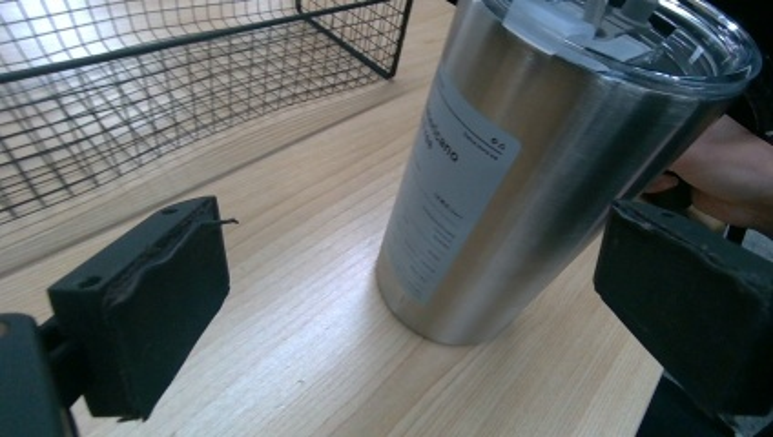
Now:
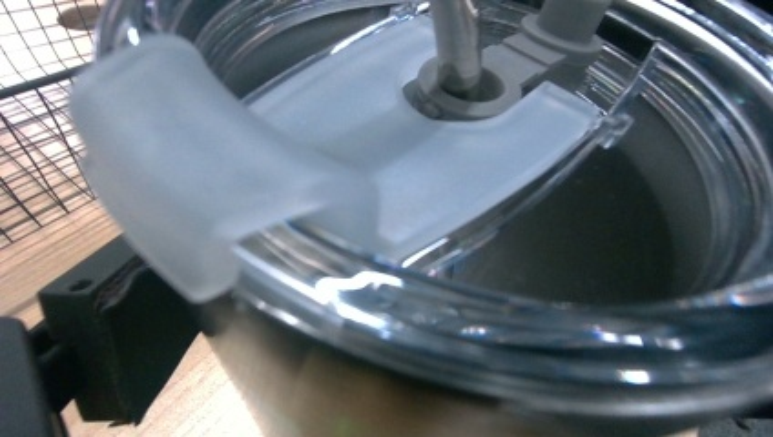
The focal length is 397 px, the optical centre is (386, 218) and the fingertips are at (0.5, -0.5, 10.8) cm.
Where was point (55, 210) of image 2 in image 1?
[227, 121]
